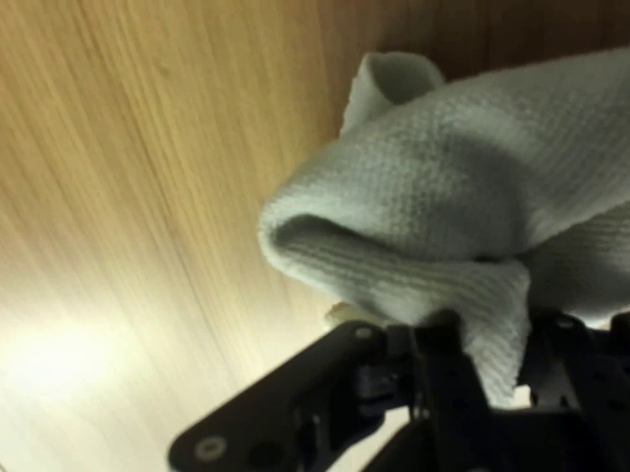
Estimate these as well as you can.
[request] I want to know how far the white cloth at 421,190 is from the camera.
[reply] Somewhere near 4.7in.
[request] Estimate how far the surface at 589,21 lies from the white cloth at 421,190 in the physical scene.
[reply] They're about 3.1in apart.
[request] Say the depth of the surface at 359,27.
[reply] 5.9in, roughly.
